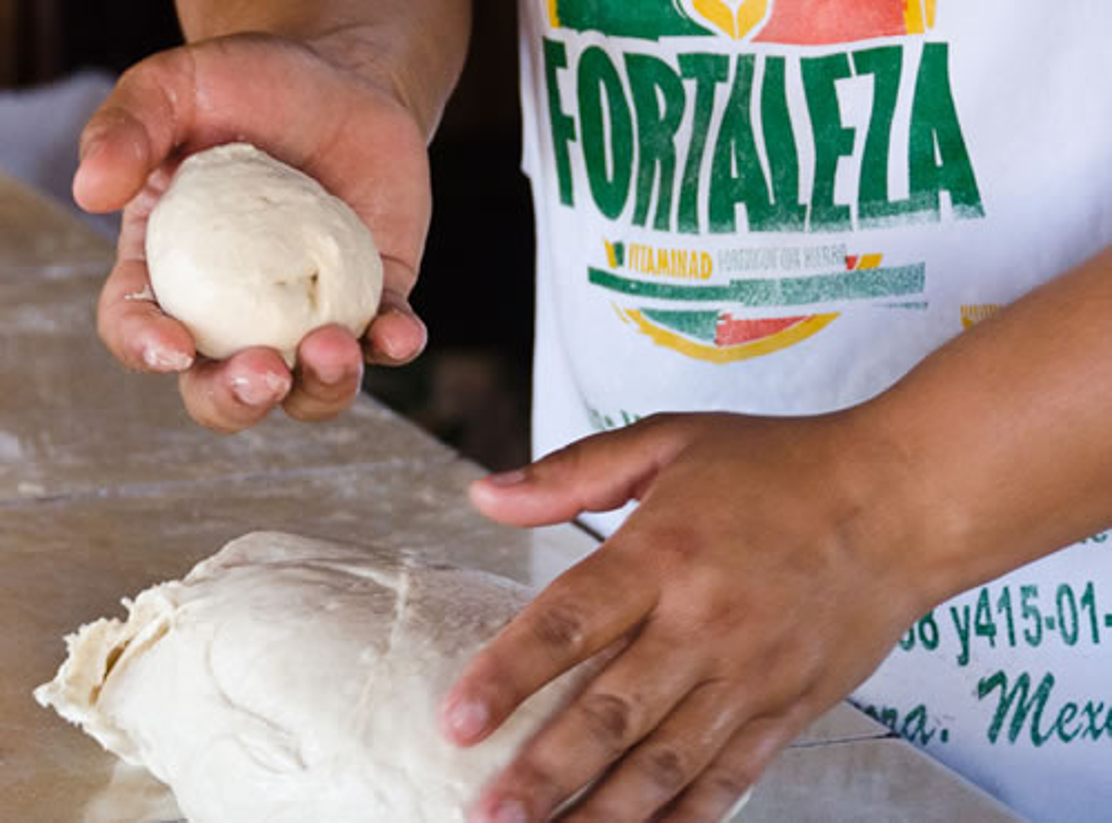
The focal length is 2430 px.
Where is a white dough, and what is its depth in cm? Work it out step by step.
Location: (259, 254)
Endpoints: (152, 214), (376, 301)
Apparent size = √((376 - 152)² + (301 - 214)²) = 240 px
True size ≈ 7.0 cm
Distance = focal length × true size / apparent size = 2430 × 7.0 / 240 = 70.9 cm
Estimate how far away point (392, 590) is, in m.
0.694
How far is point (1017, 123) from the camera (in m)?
0.765
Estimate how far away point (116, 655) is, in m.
0.712
